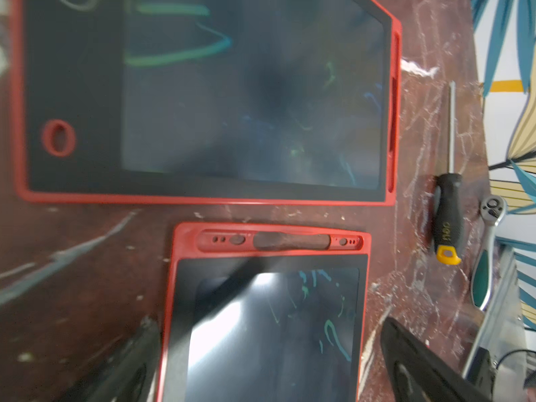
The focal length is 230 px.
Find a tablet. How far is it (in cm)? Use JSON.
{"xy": [208, 101], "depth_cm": 10.4}
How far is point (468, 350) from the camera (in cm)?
31.6
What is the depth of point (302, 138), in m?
0.14
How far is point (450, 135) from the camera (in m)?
0.26
